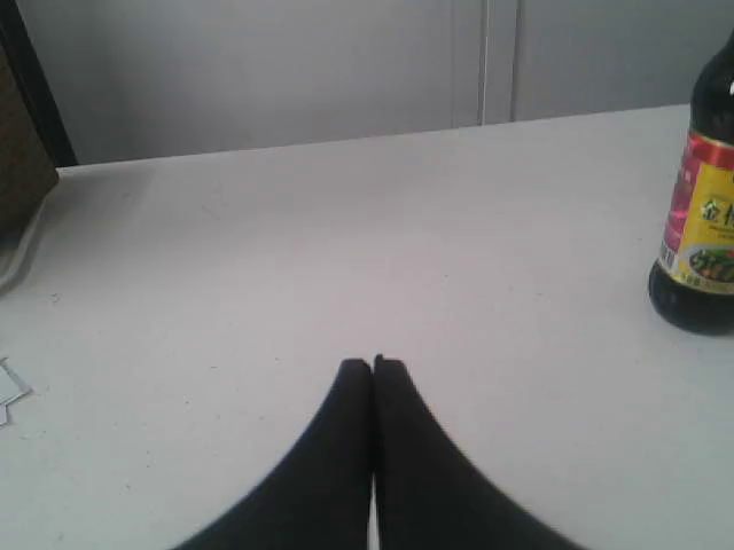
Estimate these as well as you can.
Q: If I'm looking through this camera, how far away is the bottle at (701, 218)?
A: It's 0.332 m away.
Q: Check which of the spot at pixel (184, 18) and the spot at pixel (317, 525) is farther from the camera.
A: That's the spot at pixel (184, 18).
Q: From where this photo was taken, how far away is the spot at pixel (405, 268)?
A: It's about 0.468 m away.
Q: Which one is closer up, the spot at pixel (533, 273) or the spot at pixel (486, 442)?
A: Should be the spot at pixel (486, 442).
